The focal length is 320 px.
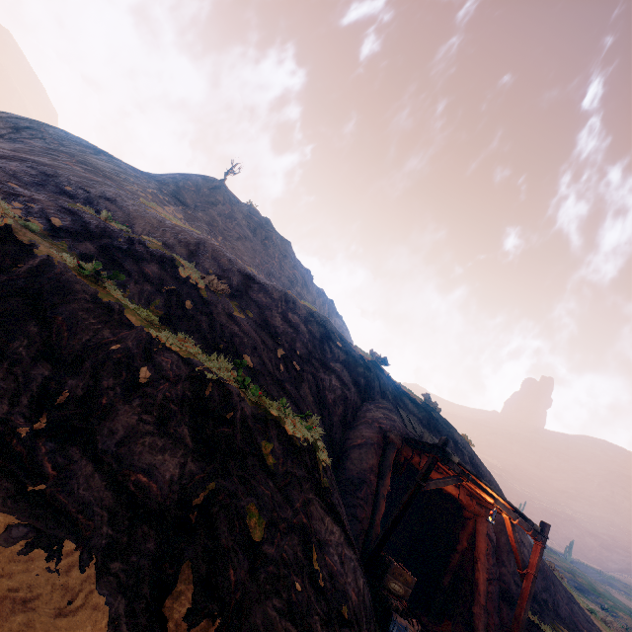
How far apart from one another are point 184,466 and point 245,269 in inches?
510

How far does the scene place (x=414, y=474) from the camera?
47.8 ft

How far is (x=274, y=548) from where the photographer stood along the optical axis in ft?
13.5

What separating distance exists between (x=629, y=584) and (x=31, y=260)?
93.7m

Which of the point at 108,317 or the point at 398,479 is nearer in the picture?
the point at 108,317

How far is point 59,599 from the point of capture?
2701 mm

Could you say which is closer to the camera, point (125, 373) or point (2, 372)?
point (2, 372)

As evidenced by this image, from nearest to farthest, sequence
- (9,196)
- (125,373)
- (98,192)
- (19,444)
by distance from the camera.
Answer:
1. (19,444)
2. (125,373)
3. (9,196)
4. (98,192)

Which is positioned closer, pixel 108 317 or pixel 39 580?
pixel 39 580

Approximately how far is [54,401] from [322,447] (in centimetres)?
474

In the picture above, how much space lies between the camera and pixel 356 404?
1267 cm

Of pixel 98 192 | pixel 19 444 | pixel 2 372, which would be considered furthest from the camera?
pixel 98 192

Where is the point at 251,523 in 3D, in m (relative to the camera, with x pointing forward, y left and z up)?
(4.22, 0.86, -2.78)

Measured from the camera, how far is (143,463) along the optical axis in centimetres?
423

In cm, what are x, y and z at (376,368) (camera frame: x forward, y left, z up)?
(1641, -315, -274)

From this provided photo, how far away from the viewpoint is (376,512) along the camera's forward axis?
9.93m

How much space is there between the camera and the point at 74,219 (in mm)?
9812

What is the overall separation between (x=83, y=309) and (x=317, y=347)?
30.9 ft

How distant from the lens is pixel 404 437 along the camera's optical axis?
11828 mm

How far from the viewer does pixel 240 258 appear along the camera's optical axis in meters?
30.3

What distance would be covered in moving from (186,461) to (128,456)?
740 mm

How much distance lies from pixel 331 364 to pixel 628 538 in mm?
115159

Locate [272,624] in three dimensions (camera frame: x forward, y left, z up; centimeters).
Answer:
(340, 47, -332)
